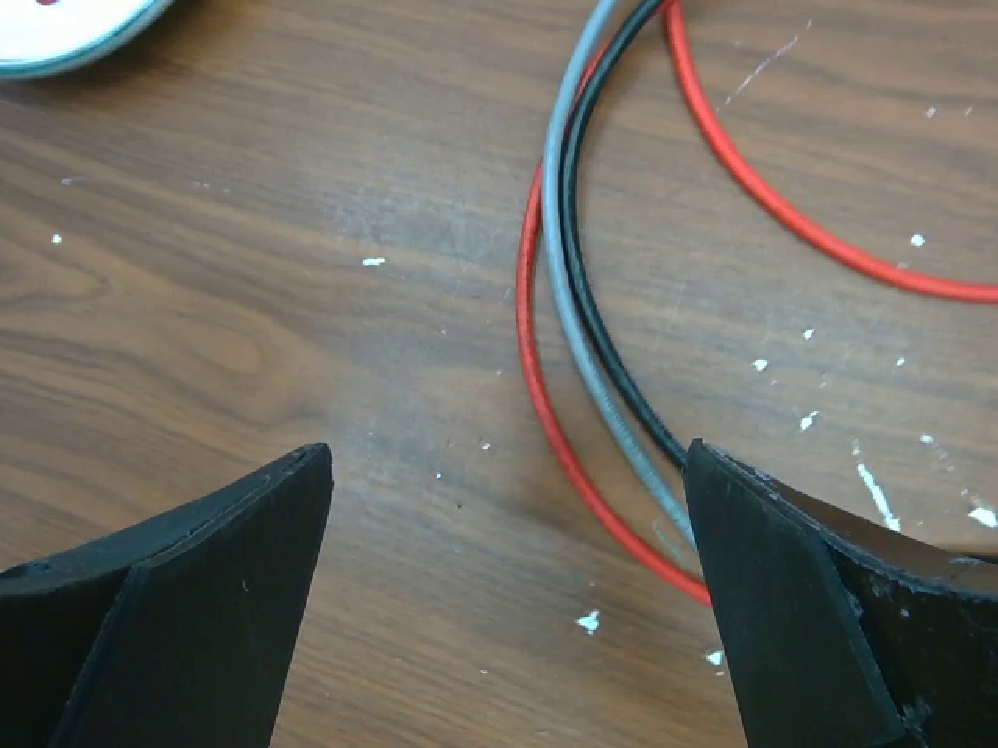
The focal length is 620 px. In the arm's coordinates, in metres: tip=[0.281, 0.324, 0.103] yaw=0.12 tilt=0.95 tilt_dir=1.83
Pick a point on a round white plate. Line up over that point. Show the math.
Round white plate: pixel (50, 38)
Going straight down, the gripper lands at: (551, 445)
Gap right in the picture ≈ -0.200 m
Gap up in the picture ≈ 0.164 m
Picture right, in the arm's axes = (cos(yaw), sin(yaw)) = (cos(0.12), sin(0.12)) = (0.993, 0.120)
Picture up, in the arm's axes = (-sin(yaw), cos(yaw)) = (-0.120, 0.993)
Move = gap right × picture right + gap up × picture up = -0.200 × (0.993, 0.120) + 0.164 × (-0.120, 0.993) = (-0.218, 0.139) m
Target = tip + move = (0.281, 0.324) + (-0.218, 0.139) = (0.063, 0.463) m
Distance to move = √((-0.218)² + 0.139²) = 0.259 m
Lined up already (within 0.02 m)? 0.259 ≥ 0.02, so no
